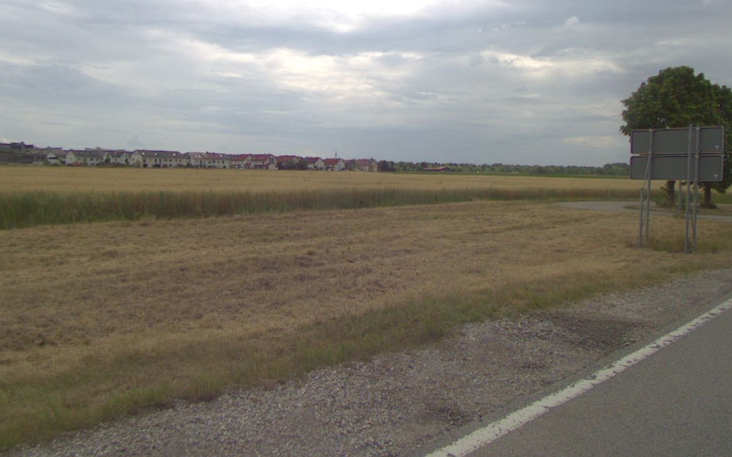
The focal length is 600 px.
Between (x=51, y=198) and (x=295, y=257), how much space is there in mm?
9552

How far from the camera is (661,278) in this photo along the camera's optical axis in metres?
9.60

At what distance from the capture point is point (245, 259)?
36.0ft

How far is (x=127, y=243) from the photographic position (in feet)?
40.8

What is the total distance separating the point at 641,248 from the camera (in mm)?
14408

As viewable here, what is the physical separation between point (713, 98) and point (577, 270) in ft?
104

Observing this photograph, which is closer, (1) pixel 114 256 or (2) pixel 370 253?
(1) pixel 114 256

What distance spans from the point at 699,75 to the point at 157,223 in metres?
33.8

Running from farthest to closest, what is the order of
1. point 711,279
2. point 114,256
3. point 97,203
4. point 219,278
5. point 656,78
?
point 656,78 > point 97,203 > point 114,256 > point 711,279 > point 219,278

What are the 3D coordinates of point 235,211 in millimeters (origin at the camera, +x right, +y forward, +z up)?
(-4766, 21484, 595)

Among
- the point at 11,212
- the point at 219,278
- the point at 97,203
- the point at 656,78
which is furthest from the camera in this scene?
the point at 656,78

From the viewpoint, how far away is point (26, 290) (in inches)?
301

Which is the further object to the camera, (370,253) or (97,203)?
(97,203)

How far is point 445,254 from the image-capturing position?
12.9 meters

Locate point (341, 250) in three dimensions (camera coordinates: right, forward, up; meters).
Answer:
(-0.52, 12.64, -0.43)

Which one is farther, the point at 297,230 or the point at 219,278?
the point at 297,230

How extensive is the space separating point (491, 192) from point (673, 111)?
11.6 m

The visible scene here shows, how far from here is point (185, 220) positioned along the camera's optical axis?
18394mm

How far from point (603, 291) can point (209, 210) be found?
50.5ft

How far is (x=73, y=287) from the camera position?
8.09 metres

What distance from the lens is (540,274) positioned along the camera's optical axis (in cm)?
1007

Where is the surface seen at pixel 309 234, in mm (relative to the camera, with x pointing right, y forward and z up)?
(-1527, 15845, -156)

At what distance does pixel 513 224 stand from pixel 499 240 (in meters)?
4.47
